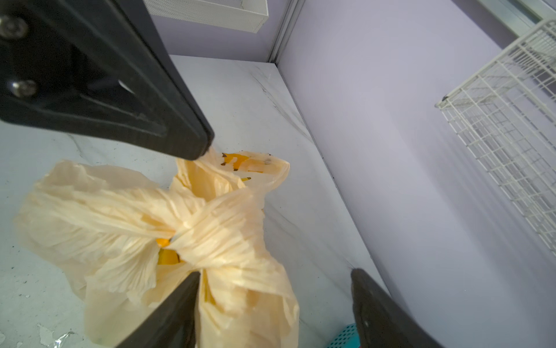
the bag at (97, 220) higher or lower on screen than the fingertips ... higher
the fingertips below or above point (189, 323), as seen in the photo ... above
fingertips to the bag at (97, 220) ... 0.08 metres left / 0.03 metres up / 0.01 metres forward
